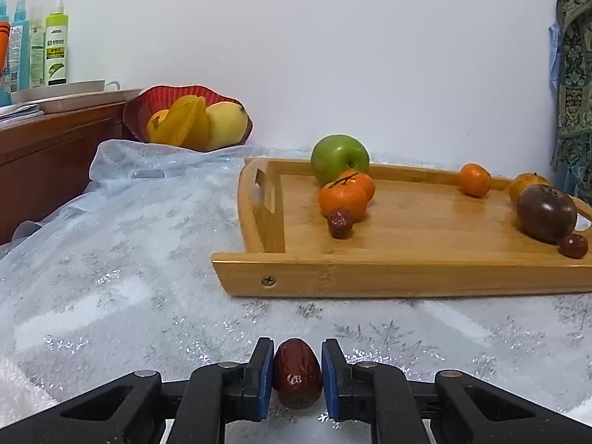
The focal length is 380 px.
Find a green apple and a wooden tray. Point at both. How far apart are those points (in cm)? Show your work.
Green apple: pixel (334, 155), depth ≈ 36.3 cm
Wooden tray: pixel (425, 240), depth ≈ 29.4 cm
Gap in the image plane ≈ 10.8 cm
Depth gap = 36.3 − 29.4 = 6.9 cm
Total distance = √(gap in the image plane² + depth gap²) = √(10.8² + 6.9²) = 12.8 cm
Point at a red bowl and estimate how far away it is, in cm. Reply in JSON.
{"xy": [158, 97], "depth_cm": 61.0}
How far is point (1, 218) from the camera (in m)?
0.302
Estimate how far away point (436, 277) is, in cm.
22.4
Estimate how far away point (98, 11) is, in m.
0.609
